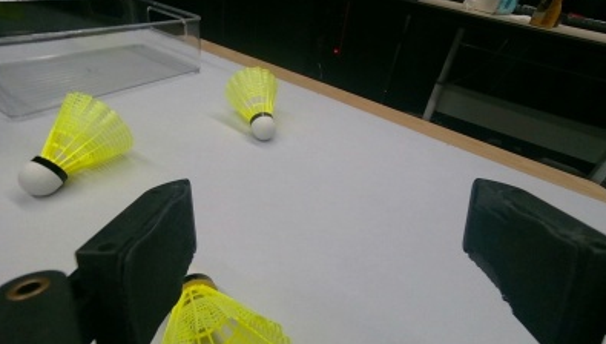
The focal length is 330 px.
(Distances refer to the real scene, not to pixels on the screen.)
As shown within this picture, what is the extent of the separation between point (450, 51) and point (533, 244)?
1.694m

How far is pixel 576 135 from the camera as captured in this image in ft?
4.806

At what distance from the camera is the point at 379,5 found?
111.8 cm

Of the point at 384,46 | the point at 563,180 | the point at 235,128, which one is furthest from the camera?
the point at 384,46

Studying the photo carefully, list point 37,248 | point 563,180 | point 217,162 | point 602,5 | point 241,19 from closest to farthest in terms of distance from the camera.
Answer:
1. point 37,248
2. point 217,162
3. point 563,180
4. point 602,5
5. point 241,19

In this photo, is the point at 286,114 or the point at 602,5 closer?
the point at 286,114

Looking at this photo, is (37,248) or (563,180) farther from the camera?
(563,180)

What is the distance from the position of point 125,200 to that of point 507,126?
176.0 cm

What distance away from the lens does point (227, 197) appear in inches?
11.30

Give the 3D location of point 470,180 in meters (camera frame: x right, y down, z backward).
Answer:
(0.185, 0.009, -0.369)

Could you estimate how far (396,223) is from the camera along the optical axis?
0.294 metres

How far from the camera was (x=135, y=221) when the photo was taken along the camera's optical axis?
6.7cm

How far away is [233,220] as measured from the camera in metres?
0.265

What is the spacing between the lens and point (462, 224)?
30.5 cm

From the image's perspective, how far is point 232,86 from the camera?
1.257 ft

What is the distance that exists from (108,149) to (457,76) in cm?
171.1

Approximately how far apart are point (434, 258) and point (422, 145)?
0.194m

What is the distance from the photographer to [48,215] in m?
0.239

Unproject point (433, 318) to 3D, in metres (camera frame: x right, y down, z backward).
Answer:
(0.087, 0.098, -0.221)

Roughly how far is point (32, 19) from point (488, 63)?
5.583 feet

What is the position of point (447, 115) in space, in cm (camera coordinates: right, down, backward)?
(73.1, -28.4, -169.8)

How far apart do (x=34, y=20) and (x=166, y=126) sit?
27.5cm

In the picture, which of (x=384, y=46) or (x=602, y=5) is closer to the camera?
(x=602, y=5)
